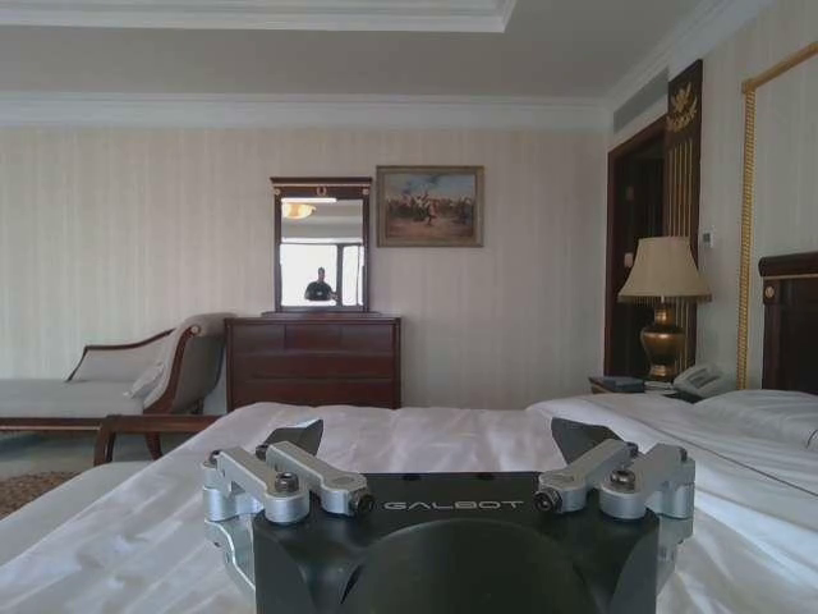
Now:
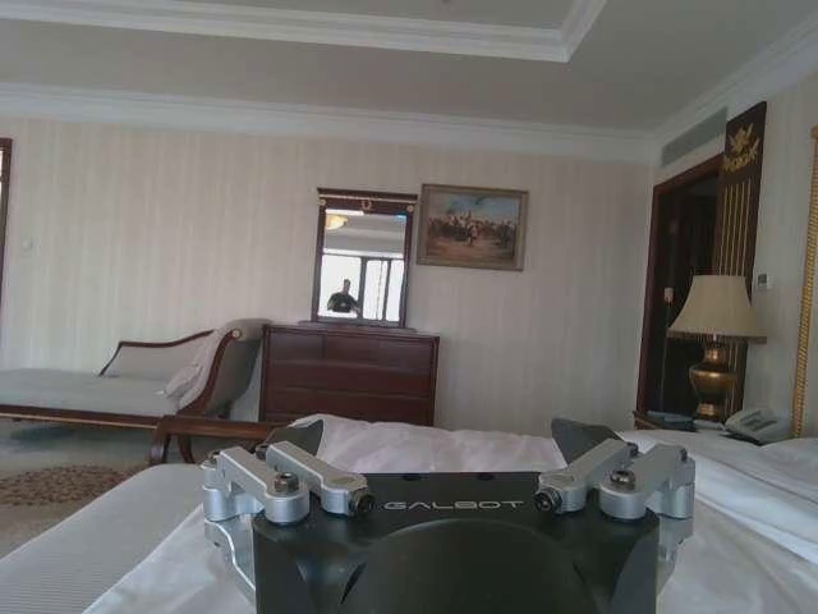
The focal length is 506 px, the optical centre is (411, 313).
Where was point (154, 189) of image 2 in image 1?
[106, 191]
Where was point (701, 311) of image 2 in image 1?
[647, 274]
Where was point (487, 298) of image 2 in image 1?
[450, 276]
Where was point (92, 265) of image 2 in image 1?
[51, 272]
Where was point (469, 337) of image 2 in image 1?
[435, 316]
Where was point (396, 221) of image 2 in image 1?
[358, 206]
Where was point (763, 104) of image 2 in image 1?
[699, 62]
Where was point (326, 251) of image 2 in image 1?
[285, 240]
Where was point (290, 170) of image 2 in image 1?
[243, 162]
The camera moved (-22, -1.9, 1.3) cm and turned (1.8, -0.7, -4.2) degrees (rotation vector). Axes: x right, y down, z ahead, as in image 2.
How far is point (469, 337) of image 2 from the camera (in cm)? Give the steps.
Same point in image 1: (435, 316)
Lens distortion: small
Corrected for the turn = (435, 316) rotated by (-1.8, 0.7, 4.2) degrees = (440, 334)
Disparity in x = 440 - 469 = -29 px
Pixels from centre = 440 - 411 = 29 px
Depth = (focal length * move right - pixels from centre * move ahead) / disparity = (506 * (-22) - 29 * 1.3) / (-29) = (-11132 - 37.7) / (-29) = -11169.7 / (-29) = 385.2 cm
